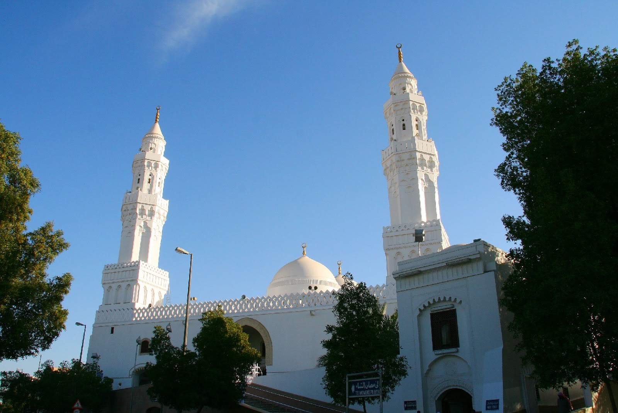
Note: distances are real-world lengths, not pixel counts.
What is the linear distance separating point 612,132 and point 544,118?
1.74 m

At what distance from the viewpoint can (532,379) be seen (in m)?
14.3

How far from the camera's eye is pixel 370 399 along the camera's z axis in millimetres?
14766

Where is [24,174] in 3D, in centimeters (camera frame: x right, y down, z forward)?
(-804, -91, 1426)

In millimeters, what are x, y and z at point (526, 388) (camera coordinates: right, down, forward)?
(6001, 5025, 13922)

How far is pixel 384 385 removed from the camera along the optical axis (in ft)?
47.0

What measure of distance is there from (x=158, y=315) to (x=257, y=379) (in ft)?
30.2

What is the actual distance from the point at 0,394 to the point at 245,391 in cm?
1322

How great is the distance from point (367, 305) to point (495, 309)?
3656mm

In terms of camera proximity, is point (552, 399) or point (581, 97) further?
point (552, 399)

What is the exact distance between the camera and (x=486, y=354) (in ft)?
45.3

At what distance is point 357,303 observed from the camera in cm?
1532

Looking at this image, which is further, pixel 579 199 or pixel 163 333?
pixel 163 333

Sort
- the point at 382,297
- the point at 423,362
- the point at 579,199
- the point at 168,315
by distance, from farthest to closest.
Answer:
the point at 168,315 > the point at 382,297 > the point at 423,362 > the point at 579,199

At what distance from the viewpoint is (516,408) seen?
13.5 metres

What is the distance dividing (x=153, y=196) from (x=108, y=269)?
223 inches

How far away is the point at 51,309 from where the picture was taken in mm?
14117

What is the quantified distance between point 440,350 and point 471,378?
1224 mm

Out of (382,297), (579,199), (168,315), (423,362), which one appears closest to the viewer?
(579,199)

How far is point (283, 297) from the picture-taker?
2662cm

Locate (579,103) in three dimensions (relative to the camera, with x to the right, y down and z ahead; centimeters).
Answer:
(699, -267, 1303)

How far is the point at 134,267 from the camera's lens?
104 ft

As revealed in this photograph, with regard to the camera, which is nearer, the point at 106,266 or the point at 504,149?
the point at 504,149
